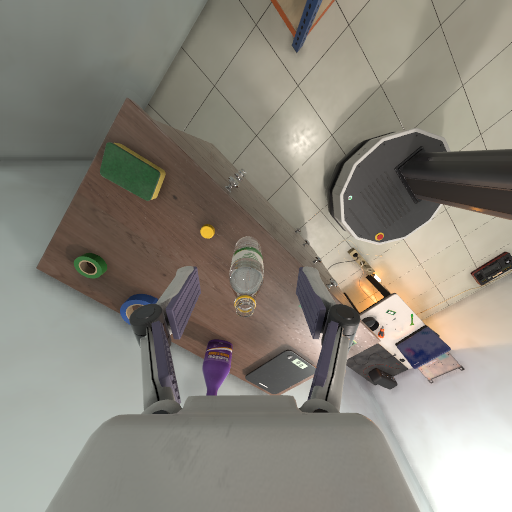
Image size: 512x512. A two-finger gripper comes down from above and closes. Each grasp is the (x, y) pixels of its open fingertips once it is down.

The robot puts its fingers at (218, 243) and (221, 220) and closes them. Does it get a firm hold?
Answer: No

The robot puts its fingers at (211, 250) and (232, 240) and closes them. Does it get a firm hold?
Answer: No

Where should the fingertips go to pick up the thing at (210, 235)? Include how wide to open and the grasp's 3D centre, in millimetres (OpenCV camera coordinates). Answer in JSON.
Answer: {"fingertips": [[197, 223], [218, 237]], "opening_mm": 54, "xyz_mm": [-111, -58, 426]}

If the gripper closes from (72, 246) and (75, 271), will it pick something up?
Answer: No

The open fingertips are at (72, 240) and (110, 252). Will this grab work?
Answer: No

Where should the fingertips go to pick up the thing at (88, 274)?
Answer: [[78, 251], [106, 276]]

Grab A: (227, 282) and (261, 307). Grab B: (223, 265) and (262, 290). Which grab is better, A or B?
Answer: A

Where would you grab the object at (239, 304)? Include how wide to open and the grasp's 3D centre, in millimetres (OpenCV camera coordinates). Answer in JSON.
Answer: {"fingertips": [[228, 294], [262, 296]], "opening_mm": 53, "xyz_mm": [-16, 62, 287]}

